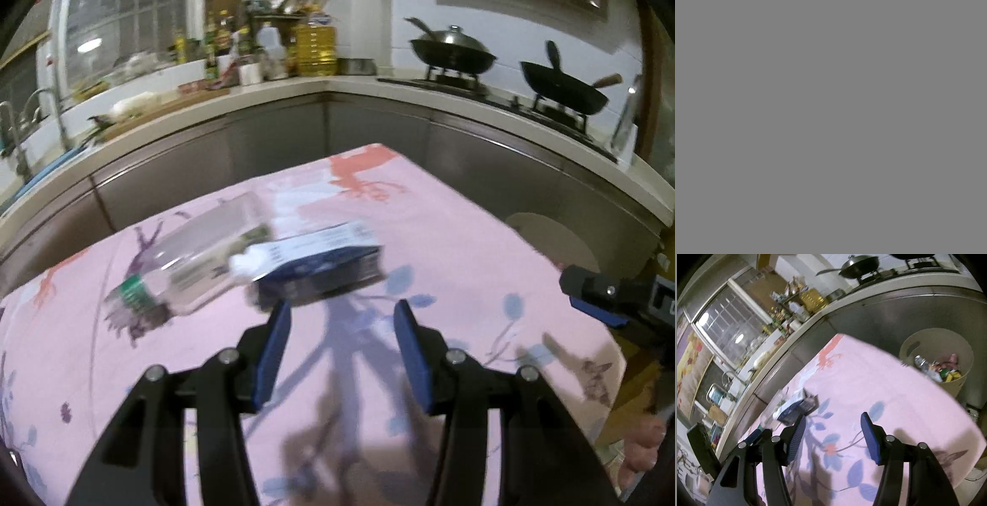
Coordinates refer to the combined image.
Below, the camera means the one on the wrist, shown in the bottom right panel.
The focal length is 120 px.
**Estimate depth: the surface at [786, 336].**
The camera is 40.9 in from the surface at [786, 336].

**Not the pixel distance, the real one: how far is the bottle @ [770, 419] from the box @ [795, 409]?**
They're about 5.2 in apart.

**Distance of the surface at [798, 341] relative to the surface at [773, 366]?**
Looks like 9.8 in.

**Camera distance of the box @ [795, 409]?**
11.1 in or so.

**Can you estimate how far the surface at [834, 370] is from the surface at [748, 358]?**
About 45.8 in apart.

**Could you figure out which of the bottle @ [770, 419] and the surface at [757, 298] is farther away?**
Probably the surface at [757, 298].

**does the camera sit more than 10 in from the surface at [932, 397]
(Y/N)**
N

